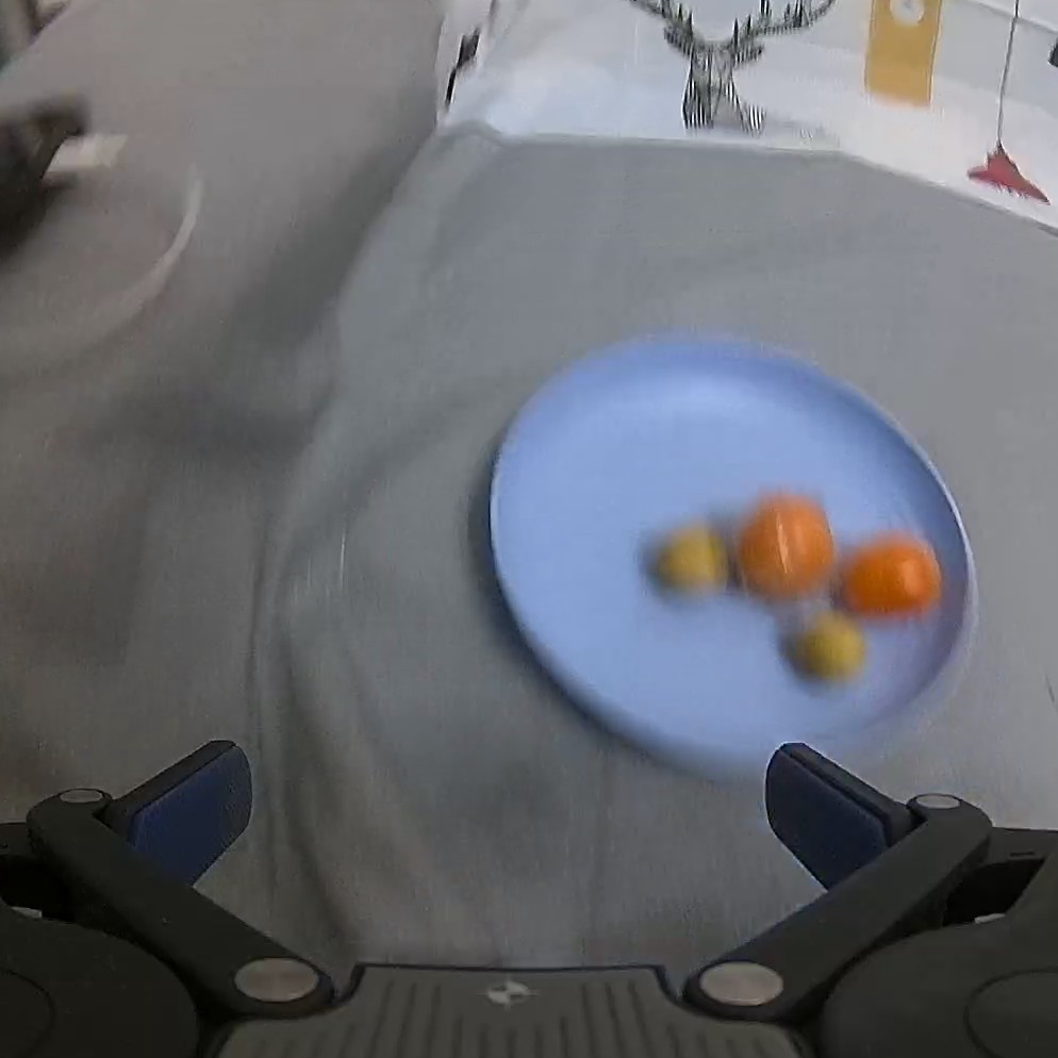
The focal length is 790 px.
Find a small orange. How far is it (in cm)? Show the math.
Location: (781, 542)
Edge pixels: (785, 494), (785, 597)
Span in the image = 597 - 494 = 103 px
Real span ≈ 3.9 cm
Depth = focal length * real span / span in the image = 790 * 3.9 / 103 = 29.9 cm
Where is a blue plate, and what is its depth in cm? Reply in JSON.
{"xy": [657, 435], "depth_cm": 33.8}
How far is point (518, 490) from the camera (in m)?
0.309
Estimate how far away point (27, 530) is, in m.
0.162
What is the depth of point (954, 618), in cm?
27.9
